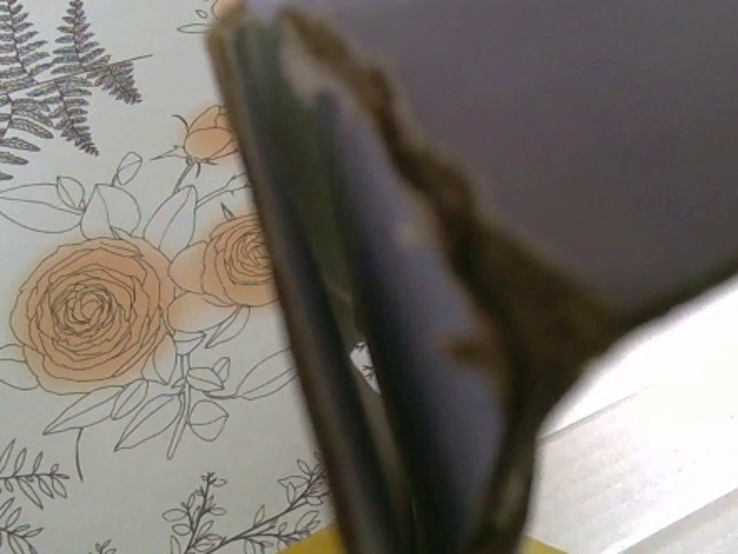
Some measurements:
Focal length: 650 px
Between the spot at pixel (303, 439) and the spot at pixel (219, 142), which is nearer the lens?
the spot at pixel (303, 439)
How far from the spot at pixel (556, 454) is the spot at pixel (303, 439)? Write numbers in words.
six centimetres
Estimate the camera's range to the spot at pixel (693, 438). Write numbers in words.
fifteen centimetres
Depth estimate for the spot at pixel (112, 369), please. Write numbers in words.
sixteen centimetres
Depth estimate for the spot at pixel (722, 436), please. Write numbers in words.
fifteen centimetres
